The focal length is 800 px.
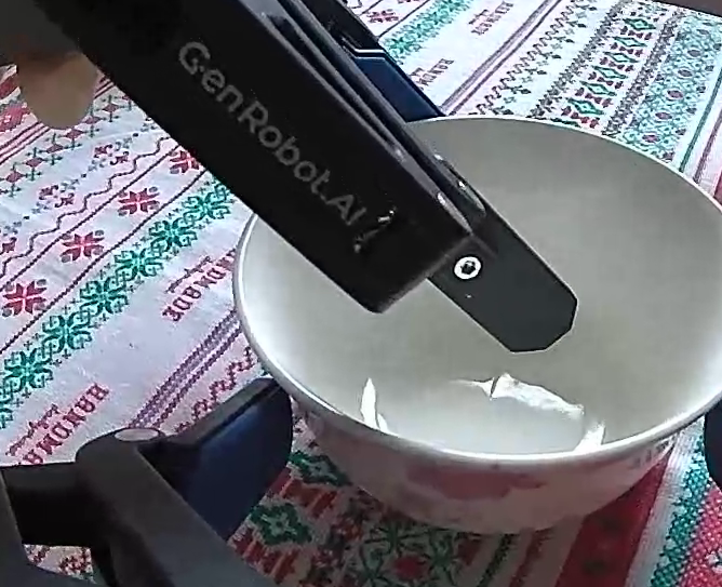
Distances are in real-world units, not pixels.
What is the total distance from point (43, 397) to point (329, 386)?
0.330ft

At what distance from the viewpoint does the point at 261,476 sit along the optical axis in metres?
0.130

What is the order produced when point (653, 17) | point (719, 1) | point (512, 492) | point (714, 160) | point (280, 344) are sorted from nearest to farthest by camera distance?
point (512, 492)
point (280, 344)
point (714, 160)
point (653, 17)
point (719, 1)

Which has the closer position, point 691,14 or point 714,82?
point 714,82

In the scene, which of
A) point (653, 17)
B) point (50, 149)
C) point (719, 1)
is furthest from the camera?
point (719, 1)

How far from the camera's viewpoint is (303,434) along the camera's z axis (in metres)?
0.200

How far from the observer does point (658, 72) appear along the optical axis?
0.337 m

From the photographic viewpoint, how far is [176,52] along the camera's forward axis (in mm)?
95

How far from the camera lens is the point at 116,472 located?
9.4cm

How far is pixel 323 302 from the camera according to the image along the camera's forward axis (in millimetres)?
171

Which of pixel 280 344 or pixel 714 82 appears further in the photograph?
pixel 714 82

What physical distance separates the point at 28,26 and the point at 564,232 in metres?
0.129

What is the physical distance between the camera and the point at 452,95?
323 millimetres

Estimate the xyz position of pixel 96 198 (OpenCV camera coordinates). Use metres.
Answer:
(-0.098, -0.033, 0.283)

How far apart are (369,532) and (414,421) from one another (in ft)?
0.095

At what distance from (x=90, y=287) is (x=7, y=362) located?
38 mm

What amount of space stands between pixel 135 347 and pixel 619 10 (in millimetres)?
296

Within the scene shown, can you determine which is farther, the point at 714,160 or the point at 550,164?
the point at 714,160

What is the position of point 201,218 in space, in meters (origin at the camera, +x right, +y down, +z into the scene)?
(-0.055, -0.024, 0.271)

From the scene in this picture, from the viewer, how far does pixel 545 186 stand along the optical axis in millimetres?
191

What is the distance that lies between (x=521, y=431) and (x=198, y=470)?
0.086 m

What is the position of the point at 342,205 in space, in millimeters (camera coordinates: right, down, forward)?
(-3, -12, 110)

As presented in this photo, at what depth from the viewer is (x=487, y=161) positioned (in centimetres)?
19.3
